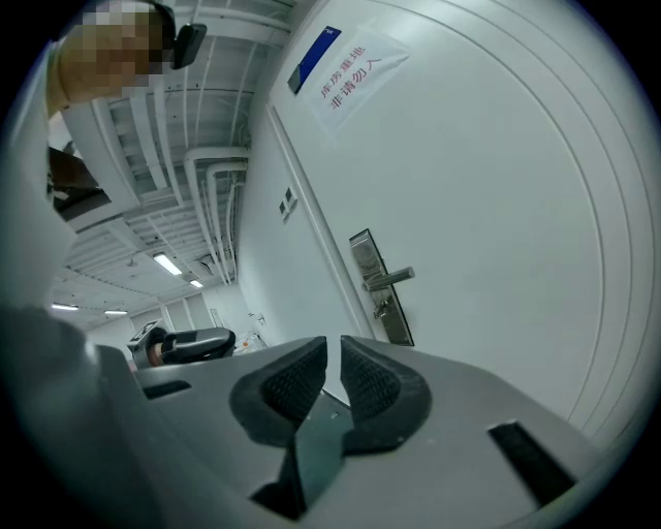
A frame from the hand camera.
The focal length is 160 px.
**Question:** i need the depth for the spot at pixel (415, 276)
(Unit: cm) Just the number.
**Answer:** 34

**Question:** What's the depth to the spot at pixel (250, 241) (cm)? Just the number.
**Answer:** 151

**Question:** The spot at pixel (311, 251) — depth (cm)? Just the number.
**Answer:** 70

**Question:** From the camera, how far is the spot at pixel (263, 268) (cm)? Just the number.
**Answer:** 136

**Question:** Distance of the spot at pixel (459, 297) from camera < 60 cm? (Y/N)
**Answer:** Y.

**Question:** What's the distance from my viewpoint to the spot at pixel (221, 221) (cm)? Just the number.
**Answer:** 175

